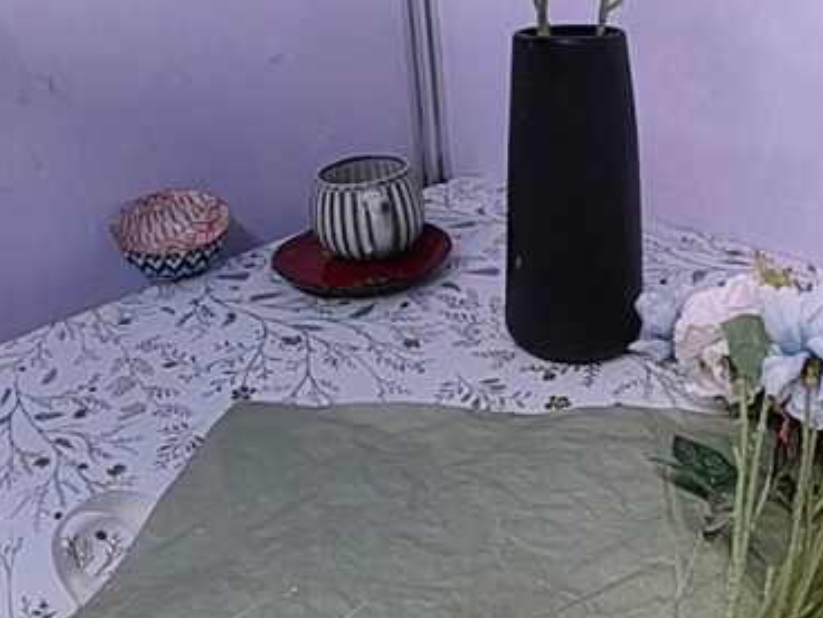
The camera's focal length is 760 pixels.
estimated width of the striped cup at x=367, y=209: 0.094 m
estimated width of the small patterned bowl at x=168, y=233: 0.109 m
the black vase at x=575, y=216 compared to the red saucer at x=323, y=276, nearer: The black vase
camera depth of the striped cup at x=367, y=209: 0.624 m
